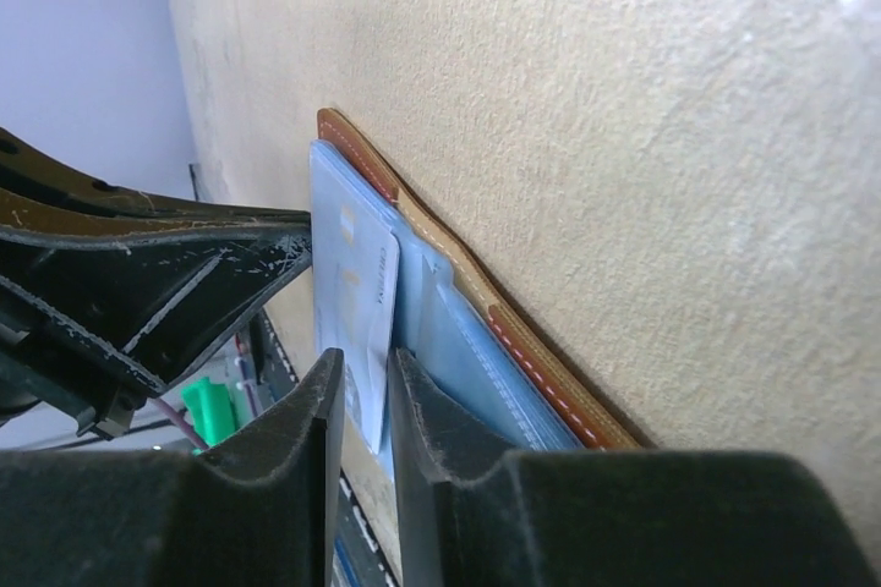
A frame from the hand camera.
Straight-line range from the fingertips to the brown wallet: 8 cm.
